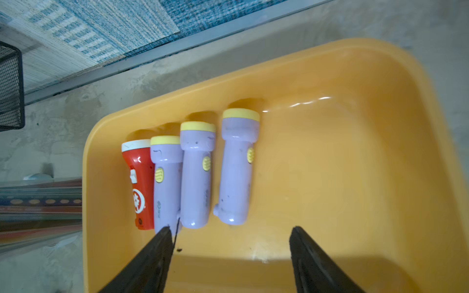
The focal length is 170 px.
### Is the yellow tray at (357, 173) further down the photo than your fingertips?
no

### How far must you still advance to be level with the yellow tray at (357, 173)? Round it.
0.09 meters

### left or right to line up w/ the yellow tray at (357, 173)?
right

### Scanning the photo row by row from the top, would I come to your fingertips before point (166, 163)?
no

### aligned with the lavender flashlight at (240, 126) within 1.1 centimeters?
no

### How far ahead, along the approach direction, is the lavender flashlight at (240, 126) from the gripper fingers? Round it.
0.11 meters

